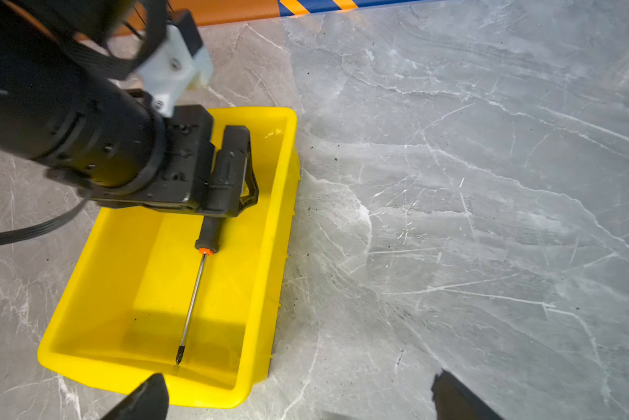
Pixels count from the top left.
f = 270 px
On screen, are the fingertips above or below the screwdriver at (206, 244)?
below
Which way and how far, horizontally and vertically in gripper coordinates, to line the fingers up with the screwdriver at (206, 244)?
10.8 cm to the left and 5.0 cm down
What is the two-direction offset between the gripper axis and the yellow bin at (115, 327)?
20.0 cm to the left and 11.9 cm down
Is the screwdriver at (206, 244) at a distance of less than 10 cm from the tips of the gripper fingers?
no
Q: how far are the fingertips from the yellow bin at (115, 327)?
27.7 cm
